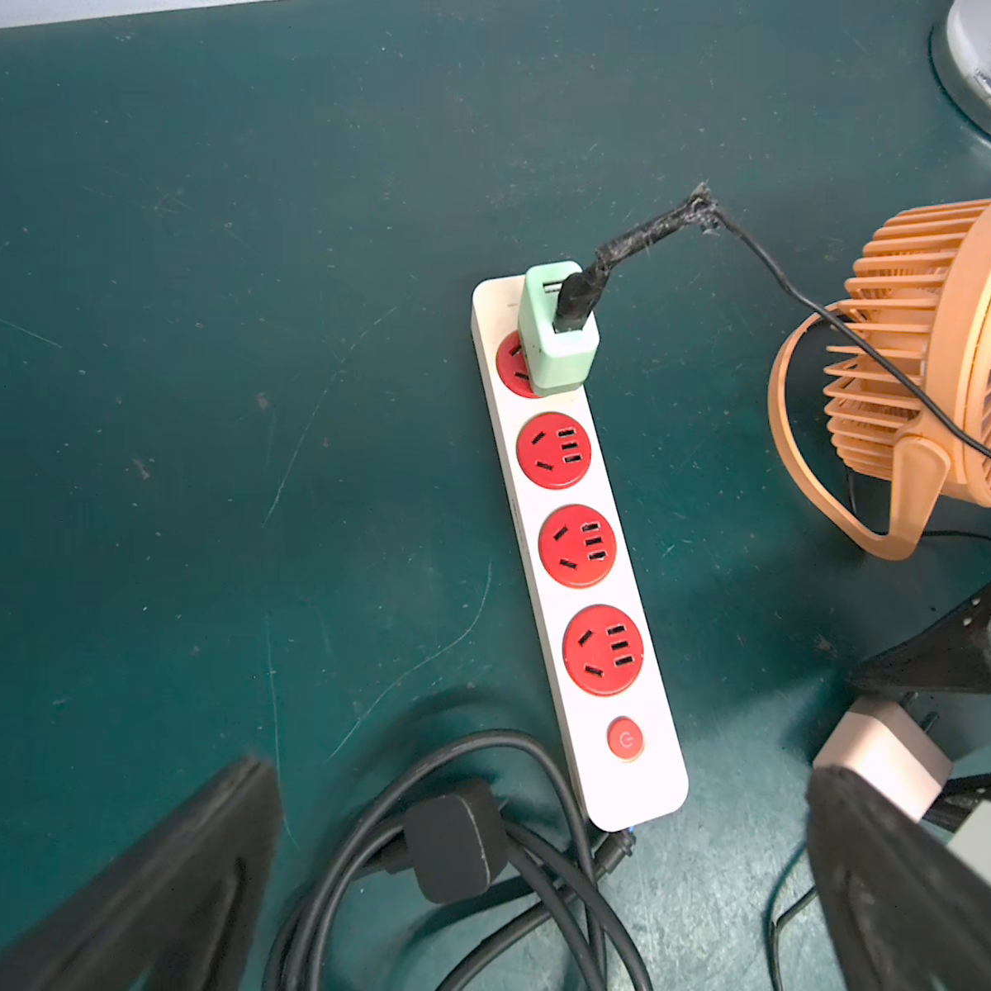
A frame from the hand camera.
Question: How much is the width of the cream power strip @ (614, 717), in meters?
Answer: I'd put it at 0.047 meters.

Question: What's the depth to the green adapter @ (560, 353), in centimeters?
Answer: The camera is 23.1 centimeters from the green adapter @ (560, 353).

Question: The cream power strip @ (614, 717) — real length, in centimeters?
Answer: Looks like 24.5 centimeters.

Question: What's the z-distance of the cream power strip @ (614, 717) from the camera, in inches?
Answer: Its depth is about 9.3 inches.

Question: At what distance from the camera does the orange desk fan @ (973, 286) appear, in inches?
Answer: 8.3 inches.

